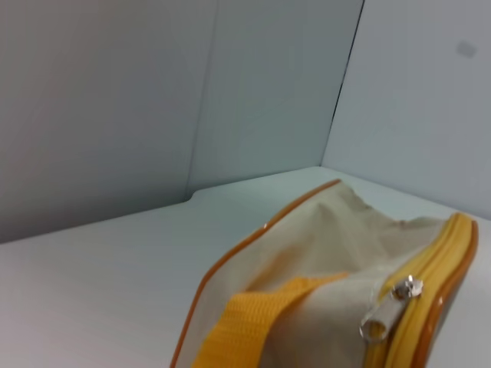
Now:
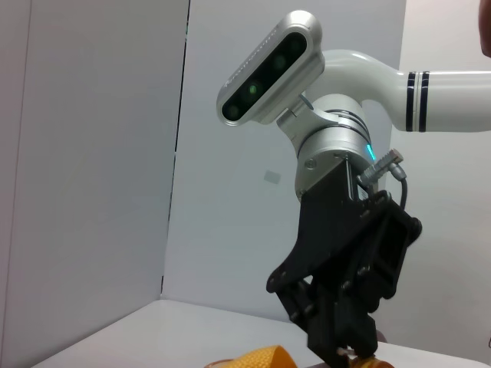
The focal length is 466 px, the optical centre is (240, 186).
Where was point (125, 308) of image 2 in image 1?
[288, 164]
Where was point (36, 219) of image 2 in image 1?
[228, 55]
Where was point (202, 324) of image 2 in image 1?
[360, 192]
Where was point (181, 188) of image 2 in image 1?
[358, 57]
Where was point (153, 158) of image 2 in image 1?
[336, 19]
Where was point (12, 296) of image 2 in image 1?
[203, 121]
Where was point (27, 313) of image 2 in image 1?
[212, 140]
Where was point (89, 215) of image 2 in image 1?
[271, 64]
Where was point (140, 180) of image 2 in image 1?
[320, 40]
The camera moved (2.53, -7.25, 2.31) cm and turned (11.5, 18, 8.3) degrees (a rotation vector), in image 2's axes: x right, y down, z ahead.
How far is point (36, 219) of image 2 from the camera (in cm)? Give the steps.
In image 1: (228, 55)
Lens distortion: small
Corrected for the turn = (228, 55) rotated by (-11.5, -18, -8.3) degrees = (65, 161)
Disparity in y = 161 - 219 = -58 px
Pixels from centre = 161 - 186 = -25 px
Depth = (focal length × move down - pixels from centre × move ahead) / disparity = (466 × (-7.25) - (-25) × 2.31) / (-58) = (-3378.5 - (-57.75)) / (-58) = -3320.75 / (-58) = 57.3 cm
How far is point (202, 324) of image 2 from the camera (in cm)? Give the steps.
In image 1: (360, 192)
Lens distortion: small
Corrected for the turn = (360, 192) rotated by (-11.5, -18, -8.3) degrees = (218, 279)
Disparity in y = 279 - 324 = -45 px
Pixels from centre = 279 - 186 = 93 px
Depth = (focal length × move down - pixels from centre × move ahead) / disparity = (466 × (-7.25) - 93 × 2.31) / (-45) = (-3378.5 - 214.83) / (-45) = -3593.33 / (-45) = 79.9 cm
